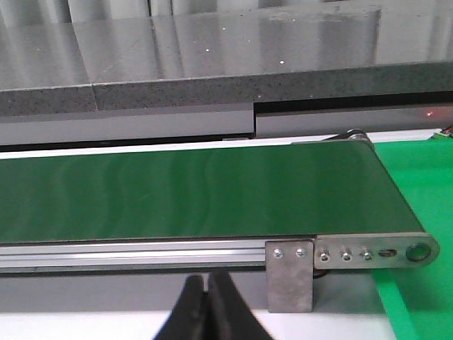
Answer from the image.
[request] The green tray at <433, 252>: left or right of the hand?
[reply] right
[request] Horizontal alignment with the metal bracket at <290, 275> requires moving which way, left or right?
[reply] right
[request] Moving forward 7 cm along where it's aimed, does the hand stay short of the metal bracket at <290, 275>?
[reply] yes
